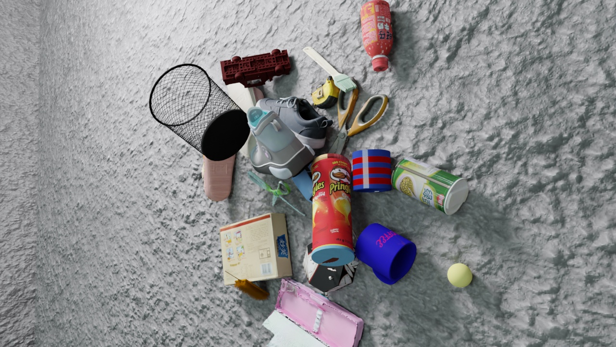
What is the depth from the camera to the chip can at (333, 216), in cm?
88.1
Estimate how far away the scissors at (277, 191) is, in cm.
103.5
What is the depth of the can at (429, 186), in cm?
78.8
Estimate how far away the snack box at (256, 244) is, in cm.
110.7
